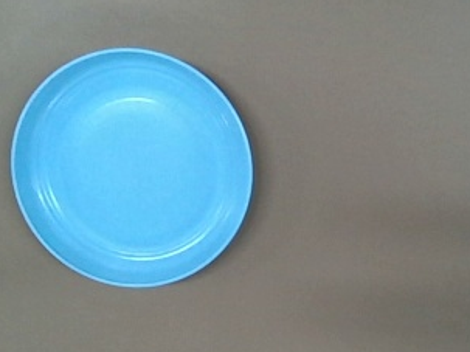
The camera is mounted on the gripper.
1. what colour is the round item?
It's a bright light blue.
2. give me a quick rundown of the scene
A single round blue plate sits on the left side of a plain grey-brown surface. It looks empty, with some glossy highlights around the rim. The right side of the view is clear.
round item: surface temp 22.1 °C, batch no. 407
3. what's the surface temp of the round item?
22.1 °C
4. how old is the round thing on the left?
Can't tell its age from a photo.
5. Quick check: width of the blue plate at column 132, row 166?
About 20.1 cm.
